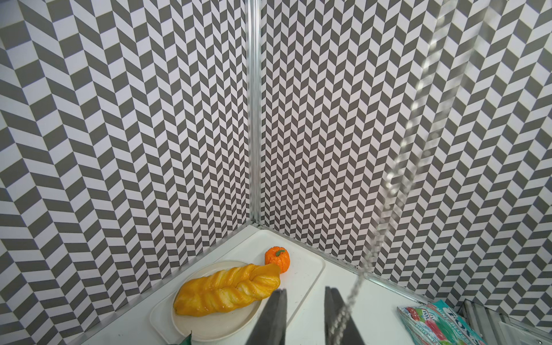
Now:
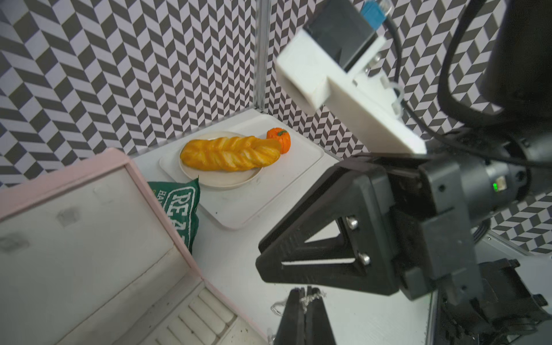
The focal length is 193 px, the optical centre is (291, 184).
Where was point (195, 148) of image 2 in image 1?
[190, 292]
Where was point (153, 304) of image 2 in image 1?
out of view
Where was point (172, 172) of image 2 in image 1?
[163, 328]
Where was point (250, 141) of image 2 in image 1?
[249, 270]
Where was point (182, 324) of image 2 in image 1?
out of view
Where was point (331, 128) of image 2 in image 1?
[329, 233]
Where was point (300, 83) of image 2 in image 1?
moved
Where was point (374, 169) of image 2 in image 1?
moved
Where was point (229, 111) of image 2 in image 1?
[227, 231]
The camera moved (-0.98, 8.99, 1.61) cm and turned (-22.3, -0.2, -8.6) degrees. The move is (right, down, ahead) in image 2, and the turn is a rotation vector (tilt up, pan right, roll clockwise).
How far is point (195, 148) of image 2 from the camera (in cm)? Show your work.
Match in image 1: (190, 292)
Lens distortion: small, but non-square pixels can throw off triangulation
Depth ≈ 45.7 cm
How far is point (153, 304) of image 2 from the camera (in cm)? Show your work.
Match in image 1: out of view, so can't triangulate
Depth ≈ 23.3 cm
